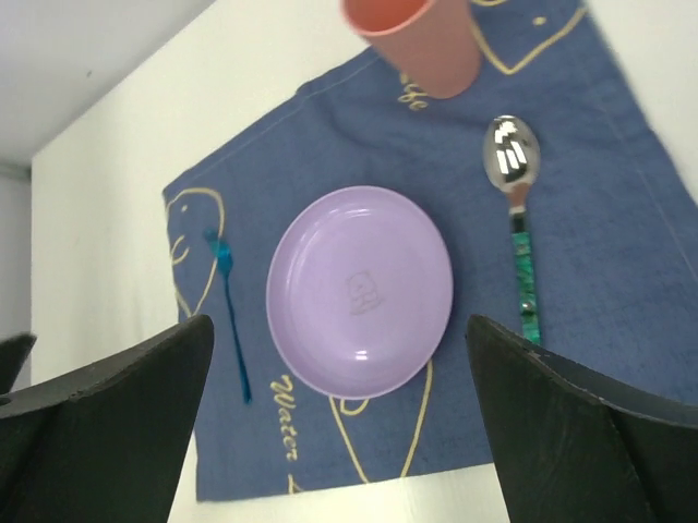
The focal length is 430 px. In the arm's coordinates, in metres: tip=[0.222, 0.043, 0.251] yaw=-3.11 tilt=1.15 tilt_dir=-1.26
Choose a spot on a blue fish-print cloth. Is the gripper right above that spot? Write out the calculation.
Blue fish-print cloth: pixel (614, 215)
Spot straight below the gripper: (494, 339)
Gap right in the image ~ 0.095 m
Gap up in the image ~ 0.090 m
Image right, in the arm's axes = (cos(yaw), sin(yaw)) = (cos(-3.11), sin(-3.11)) = (-1.000, -0.032)
Image up, in the arm's axes = (-sin(yaw), cos(yaw)) = (0.032, -1.000)
Move = gap right * image right + gap up * image up = 0.095 * (-1.000, -0.032) + 0.090 * (0.032, -1.000) = (-0.092, -0.093) m
Target = tip + move = (0.222, 0.043) + (-0.092, -0.093) = (0.130, -0.050) m
Distance to move = sqrt((-0.092)**2 + (-0.093)**2) = 0.131 m
Lined up (within 0.02 m)? 0.131 >= 0.02, so no
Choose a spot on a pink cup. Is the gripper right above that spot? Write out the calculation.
Pink cup: pixel (425, 37)
Spot straight below the gripper: (494, 339)
Gap right in the image ~ -0.010 m
Gap up in the image ~ 0.213 m
Image right, in the arm's axes = (cos(yaw), sin(yaw)) = (cos(-3.11), sin(-3.11)) = (-1.000, -0.032)
Image up, in the arm's axes = (-sin(yaw), cos(yaw)) = (0.032, -1.000)
Move = gap right * image right + gap up * image up = -0.010 * (-1.000, -0.032) + 0.213 * (0.032, -1.000) = (0.017, -0.213) m
Target = tip + move = (0.222, 0.043) + (0.017, -0.213) = (0.239, -0.170) m
Distance to move = sqrt(0.017**2 + (-0.213)**2) = 0.214 m
Lined up (within 0.02 m)? 0.214 >= 0.02, so no
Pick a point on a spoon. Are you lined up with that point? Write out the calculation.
Spoon: pixel (513, 151)
Spot straight below the gripper: (494, 339)
Gap right in the image ~ 0.030 m
Gap up in the image ~ 0.148 m
Image right, in the arm's axes = (cos(yaw), sin(yaw)) = (cos(-3.11), sin(-3.11)) = (-1.000, -0.032)
Image up, in the arm's axes = (-sin(yaw), cos(yaw)) = (0.032, -1.000)
Move = gap right * image right + gap up * image up = 0.030 * (-1.000, -0.032) + 0.148 * (0.032, -1.000) = (-0.025, -0.149) m
Target = tip + move = (0.222, 0.043) + (-0.025, -0.149) = (0.197, -0.106) m
Distance to move = sqrt((-0.025)**2 + (-0.149)**2) = 0.151 m
Lined up (within 0.02 m)? 0.151 >= 0.02, so no
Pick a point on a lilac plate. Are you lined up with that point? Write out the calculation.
Lilac plate: pixel (360, 283)
Spot straight below the gripper: (494, 339)
Gap right in the image ~ -0.122 m
Gap up in the image ~ 0.056 m
Image right, in the arm's axes = (cos(yaw), sin(yaw)) = (cos(-3.11), sin(-3.11)) = (-1.000, -0.032)
Image up, in the arm's axes = (-sin(yaw), cos(yaw)) = (0.032, -1.000)
Move = gap right * image right + gap up * image up = -0.122 * (-1.000, -0.032) + 0.056 * (0.032, -1.000) = (0.124, -0.052) m
Target = tip + move = (0.222, 0.043) + (0.124, -0.052) = (0.346, -0.009) m
Distance to move = sqrt(0.124**2 + (-0.052)**2) = 0.134 m
Lined up (within 0.02 m)? 0.134 >= 0.02, so no
